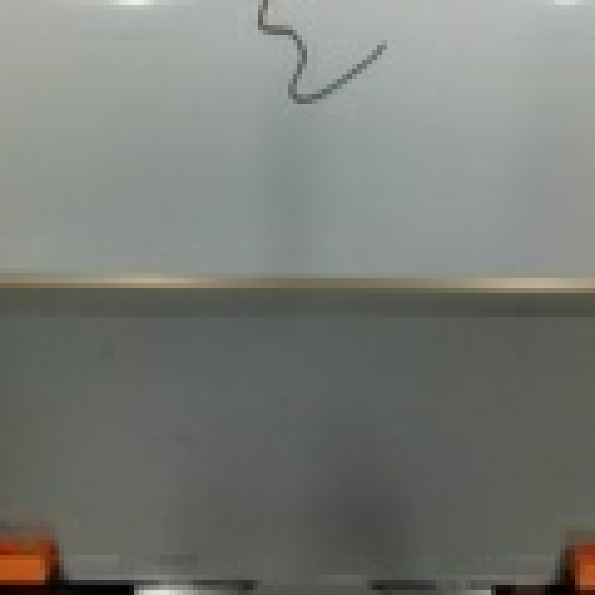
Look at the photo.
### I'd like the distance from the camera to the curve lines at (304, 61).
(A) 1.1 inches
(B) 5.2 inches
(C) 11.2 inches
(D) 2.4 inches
C

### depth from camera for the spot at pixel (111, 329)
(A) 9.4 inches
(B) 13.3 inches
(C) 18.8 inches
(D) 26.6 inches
B

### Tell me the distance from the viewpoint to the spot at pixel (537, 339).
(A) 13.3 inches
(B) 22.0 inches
A

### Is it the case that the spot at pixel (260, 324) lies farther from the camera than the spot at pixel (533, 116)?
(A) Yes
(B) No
A

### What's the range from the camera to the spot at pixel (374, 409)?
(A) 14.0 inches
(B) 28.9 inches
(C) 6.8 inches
A

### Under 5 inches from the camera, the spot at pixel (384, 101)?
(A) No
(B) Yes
A

